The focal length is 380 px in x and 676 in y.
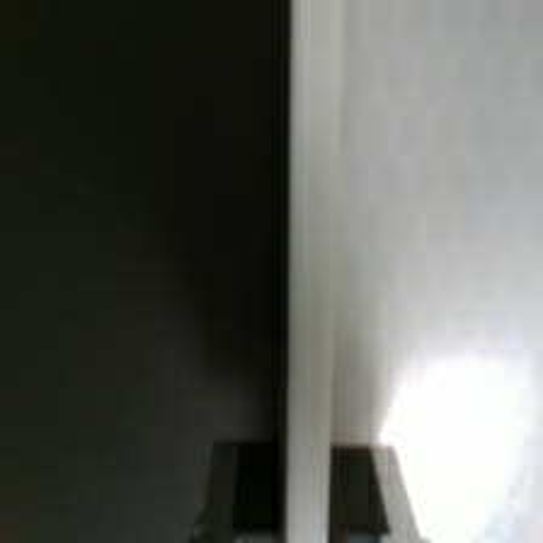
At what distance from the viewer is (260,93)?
8.3 centimetres

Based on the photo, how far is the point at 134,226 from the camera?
0.296 ft

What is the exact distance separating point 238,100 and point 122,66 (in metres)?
0.026

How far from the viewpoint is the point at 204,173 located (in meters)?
0.086

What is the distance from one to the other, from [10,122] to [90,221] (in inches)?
0.86

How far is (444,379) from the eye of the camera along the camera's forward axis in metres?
0.108

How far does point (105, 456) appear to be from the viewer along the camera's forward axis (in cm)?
10.4

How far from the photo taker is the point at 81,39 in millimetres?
85

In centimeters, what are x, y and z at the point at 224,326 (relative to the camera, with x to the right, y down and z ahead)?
(-1.2, 0.8, 9.3)

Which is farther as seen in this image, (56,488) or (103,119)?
(56,488)

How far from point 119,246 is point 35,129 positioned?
0.079ft

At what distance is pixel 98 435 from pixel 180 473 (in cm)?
2.3

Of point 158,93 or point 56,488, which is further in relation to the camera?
point 56,488

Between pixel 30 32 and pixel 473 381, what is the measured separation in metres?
0.123

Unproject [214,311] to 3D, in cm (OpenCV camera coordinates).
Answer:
(-1.5, 0.6, 9.3)

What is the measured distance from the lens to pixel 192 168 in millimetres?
86

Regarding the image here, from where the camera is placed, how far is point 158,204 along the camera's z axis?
0.291 ft

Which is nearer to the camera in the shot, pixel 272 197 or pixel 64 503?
pixel 272 197

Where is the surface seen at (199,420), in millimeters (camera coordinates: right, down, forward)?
(-19, 22, 99)

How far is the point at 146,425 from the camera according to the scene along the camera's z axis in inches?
3.96
